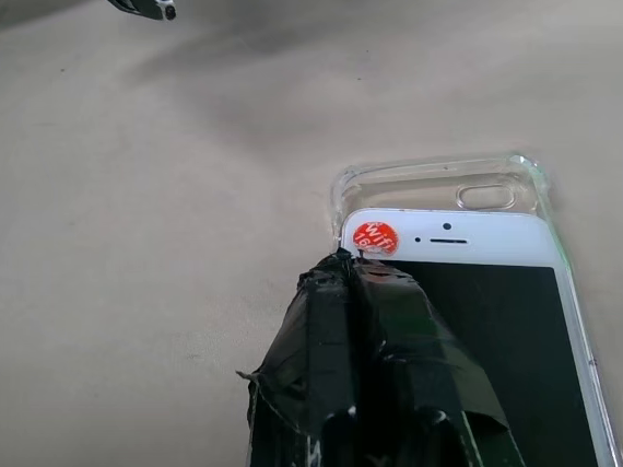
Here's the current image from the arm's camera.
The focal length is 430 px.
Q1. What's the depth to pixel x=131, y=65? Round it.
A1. Approximately 6 inches.

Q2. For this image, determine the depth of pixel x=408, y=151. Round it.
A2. Approximately 5 inches.

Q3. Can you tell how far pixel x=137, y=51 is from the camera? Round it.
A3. Approximately 7 inches.

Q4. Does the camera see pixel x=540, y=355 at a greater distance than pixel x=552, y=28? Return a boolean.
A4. False

